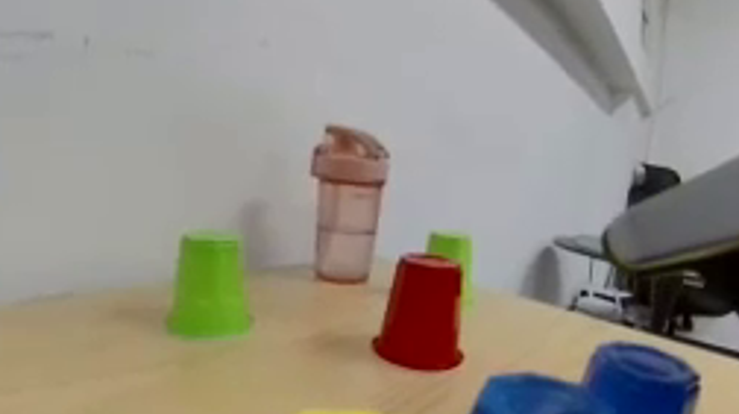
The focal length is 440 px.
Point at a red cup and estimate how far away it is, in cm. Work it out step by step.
Position in the image: (420, 336)
Opposite edges: (388, 306), (457, 318)
Span in pixels = √((457 − 388)² + (318 − 306)²) = 70 px
Real span ≈ 5.2 cm
Distance = focal length × real span ÷ span in pixels = 440 × 5.2 ÷ 70 = 32.7 cm
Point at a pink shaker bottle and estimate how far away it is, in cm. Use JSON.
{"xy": [347, 162], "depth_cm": 48.6}
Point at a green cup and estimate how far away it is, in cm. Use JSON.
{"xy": [209, 283], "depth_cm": 32.9}
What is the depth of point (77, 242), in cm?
41.5
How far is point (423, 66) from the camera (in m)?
0.78
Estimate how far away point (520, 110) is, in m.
1.14
